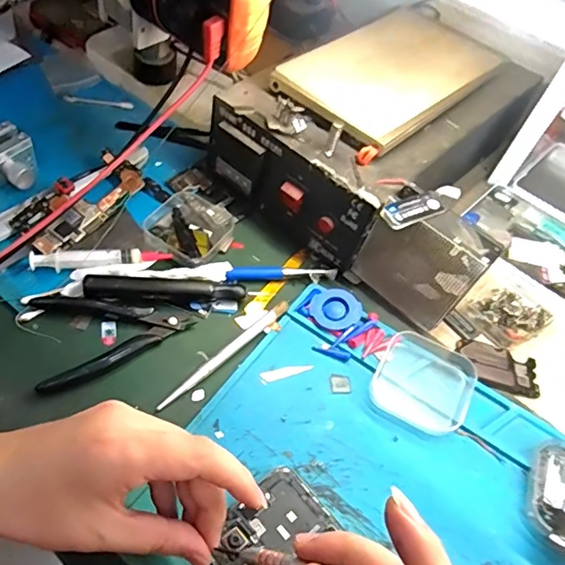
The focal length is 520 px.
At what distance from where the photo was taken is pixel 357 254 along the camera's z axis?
1.402ft

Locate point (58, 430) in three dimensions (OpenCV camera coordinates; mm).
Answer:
(-113, 74, 242)

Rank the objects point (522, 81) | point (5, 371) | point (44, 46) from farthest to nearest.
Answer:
point (44, 46)
point (522, 81)
point (5, 371)

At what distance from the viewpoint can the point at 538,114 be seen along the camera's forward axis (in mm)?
494

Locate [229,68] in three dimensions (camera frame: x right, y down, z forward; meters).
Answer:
(-0.038, -0.144, 0.362)

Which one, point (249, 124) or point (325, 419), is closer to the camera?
point (325, 419)

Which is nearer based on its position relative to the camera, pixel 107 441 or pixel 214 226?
pixel 107 441

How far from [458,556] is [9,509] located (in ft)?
0.867

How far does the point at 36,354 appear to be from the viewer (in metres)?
0.355

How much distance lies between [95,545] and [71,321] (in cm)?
18.3

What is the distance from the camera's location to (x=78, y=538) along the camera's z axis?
231 mm

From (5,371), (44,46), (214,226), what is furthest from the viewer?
(44,46)

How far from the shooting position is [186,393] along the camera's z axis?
0.357 metres

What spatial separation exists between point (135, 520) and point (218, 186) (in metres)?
0.322

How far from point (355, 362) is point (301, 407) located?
0.056m

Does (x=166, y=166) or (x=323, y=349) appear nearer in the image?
(x=323, y=349)

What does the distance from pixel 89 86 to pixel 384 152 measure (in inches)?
13.20

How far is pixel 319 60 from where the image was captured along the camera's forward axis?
1.488ft

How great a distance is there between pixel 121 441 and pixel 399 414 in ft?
0.703

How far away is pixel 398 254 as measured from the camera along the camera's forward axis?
0.413 metres

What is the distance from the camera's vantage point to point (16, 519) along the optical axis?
0.225 m

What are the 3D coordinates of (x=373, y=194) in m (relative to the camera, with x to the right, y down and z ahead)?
(0.062, -0.061, 0.390)

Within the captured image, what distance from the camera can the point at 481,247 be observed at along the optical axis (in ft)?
1.252
